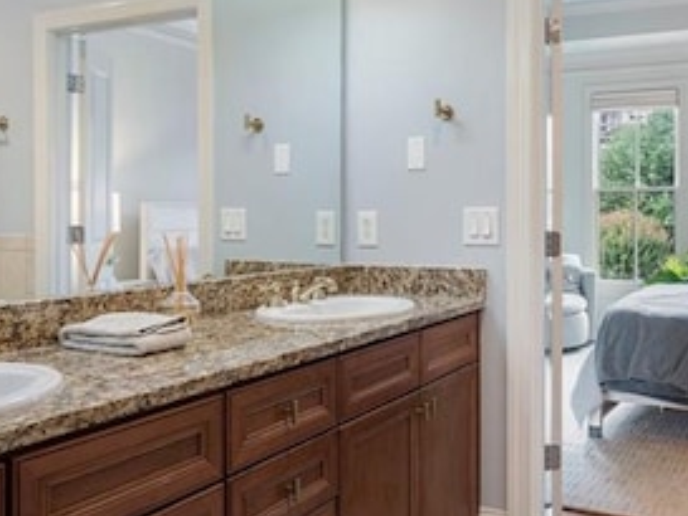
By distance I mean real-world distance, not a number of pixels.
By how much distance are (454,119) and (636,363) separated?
1791mm

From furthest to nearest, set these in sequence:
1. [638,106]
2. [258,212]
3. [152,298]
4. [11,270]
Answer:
[638,106], [258,212], [152,298], [11,270]

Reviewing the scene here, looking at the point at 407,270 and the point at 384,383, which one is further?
the point at 407,270

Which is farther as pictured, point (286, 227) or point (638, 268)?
point (638, 268)

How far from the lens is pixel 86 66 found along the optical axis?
6.08 feet

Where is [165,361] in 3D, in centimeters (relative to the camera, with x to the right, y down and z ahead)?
(-34, 20, 152)

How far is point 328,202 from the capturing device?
8.64ft

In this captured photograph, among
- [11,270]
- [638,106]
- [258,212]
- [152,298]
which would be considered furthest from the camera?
[638,106]

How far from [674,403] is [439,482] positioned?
1796 millimetres

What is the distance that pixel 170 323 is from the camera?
5.53ft

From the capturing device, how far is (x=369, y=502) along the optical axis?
1865mm

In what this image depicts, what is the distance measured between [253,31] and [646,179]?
453cm

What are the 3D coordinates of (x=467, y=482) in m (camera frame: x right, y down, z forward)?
(0.41, 0.72, 2.37)

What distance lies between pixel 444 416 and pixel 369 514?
0.45m

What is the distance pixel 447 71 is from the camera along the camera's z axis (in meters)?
2.43

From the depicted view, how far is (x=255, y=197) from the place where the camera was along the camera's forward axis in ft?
8.04

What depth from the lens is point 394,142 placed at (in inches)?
100

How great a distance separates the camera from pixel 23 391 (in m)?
1.24

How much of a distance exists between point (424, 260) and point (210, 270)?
707 mm

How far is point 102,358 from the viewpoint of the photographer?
1.57 meters

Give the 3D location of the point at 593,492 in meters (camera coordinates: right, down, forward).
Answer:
(1.02, 0.95, 2.91)

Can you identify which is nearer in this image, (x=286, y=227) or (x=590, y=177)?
(x=286, y=227)

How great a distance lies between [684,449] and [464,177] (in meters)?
1.89
